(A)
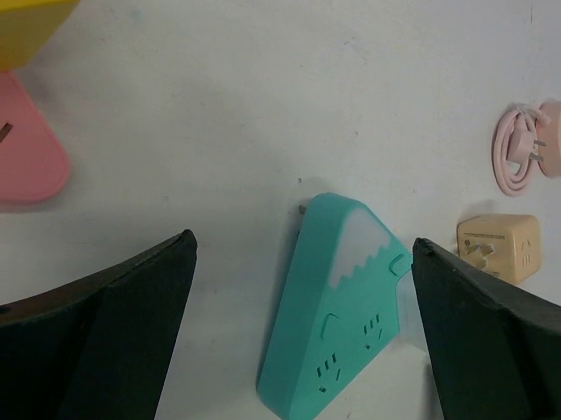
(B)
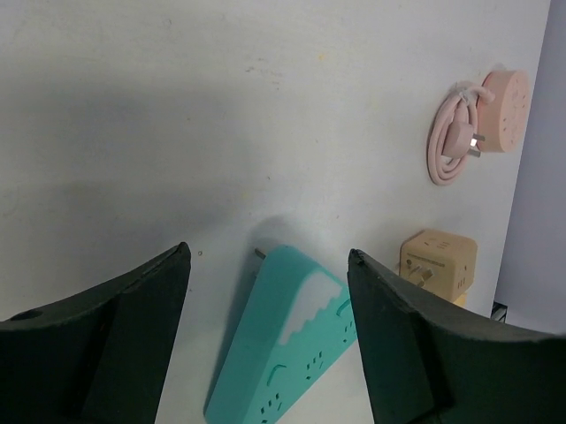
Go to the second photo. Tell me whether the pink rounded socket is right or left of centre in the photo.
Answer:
Right
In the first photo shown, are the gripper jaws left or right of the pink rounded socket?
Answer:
Right
